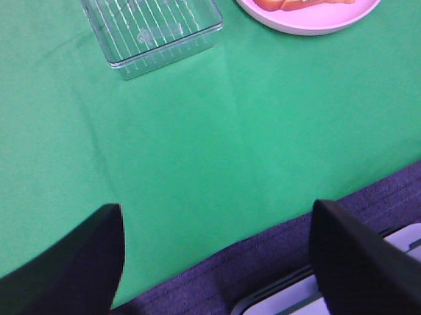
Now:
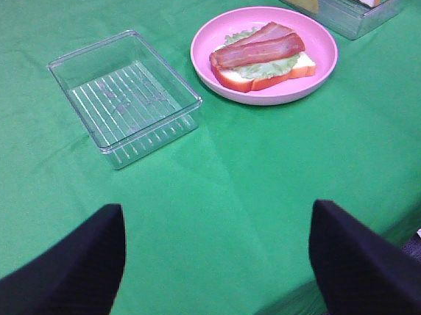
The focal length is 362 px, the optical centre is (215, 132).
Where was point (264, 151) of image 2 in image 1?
[278, 88]
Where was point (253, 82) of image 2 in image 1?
[284, 1]
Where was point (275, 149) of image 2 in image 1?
[289, 87]
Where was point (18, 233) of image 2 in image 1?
[24, 129]
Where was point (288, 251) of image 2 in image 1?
[277, 194]
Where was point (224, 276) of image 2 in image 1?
[214, 206]
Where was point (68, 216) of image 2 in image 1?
[73, 120]
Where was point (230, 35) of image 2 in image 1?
out of view
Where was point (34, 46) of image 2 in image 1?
out of view
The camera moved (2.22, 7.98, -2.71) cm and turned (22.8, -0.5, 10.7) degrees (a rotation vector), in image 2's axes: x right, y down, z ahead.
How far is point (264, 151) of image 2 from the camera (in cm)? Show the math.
Match in image 1: (278, 88)
Lens distortion: small
With the camera's turn undone = (278, 88) rotated by (-22.8, 0.5, -10.7) degrees = (287, 222)
Parallax in y = 222 - 151 = 71 px
Pixels from centre = 222 - 132 = 90 px
Depth = (focal length * move down - pixels from centre * move ahead) / parallax = (362 * 7.98 - 90 * (-2.71)) / 71 = (2888.76 - (-243.9)) / 71 = 3132.66 / 71 = 44.1 cm
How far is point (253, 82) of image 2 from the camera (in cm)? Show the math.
Match in image 1: (284, 1)
Lens distortion: small
With the camera's turn undone = (284, 1) rotated by (-22.8, 0.5, -10.7) degrees = (272, 140)
Parallax in y = 140 - 82 = 58 px
Pixels from centre = 140 - 132 = 8 px
Depth = (focal length * move down - pixels from centre * move ahead) / parallax = (362 * 7.98 - 8 * (-2.71)) / 58 = (2888.76 - (-21.68)) / 58 = 2910.44 / 58 = 50.2 cm
